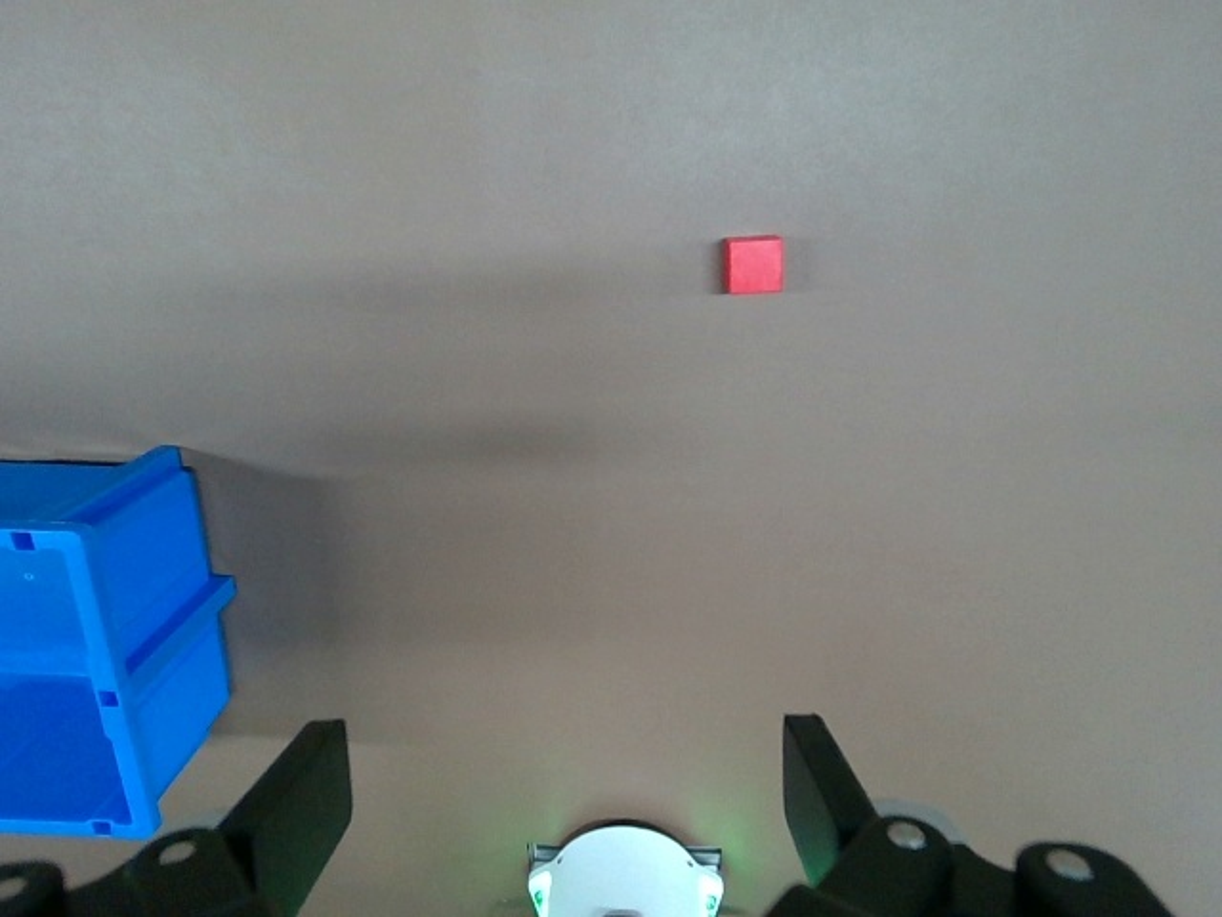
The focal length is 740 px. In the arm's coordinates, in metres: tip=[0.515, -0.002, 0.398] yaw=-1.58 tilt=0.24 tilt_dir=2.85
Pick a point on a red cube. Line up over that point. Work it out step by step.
Red cube: at (753, 258)
Going straight down, the gripper lands at: (631, 357)
Gap right in the picture: about 0.081 m
Gap up in the picture: about 0.072 m
Picture right, in the arm's axes = (cos(yaw), sin(yaw)) = (cos(-1.58), sin(-1.58)) = (-0.009, -1.000)
Picture up, in the arm's axes = (-sin(yaw), cos(yaw)) = (1.000, -0.009)
Move = gap right * picture right + gap up * picture up = 0.081 * (-0.009, -1.000) + 0.072 * (1.000, -0.009) = (0.071, -0.082) m
Target = tip + move = (0.515, -0.002) + (0.071, -0.082) = (0.586, -0.084) m
Distance to move = sqrt(0.071^2 + (-0.082)^2) = 0.108 m
Lined up before moving (within 0.02 m)? 0.108 >= 0.02, so no
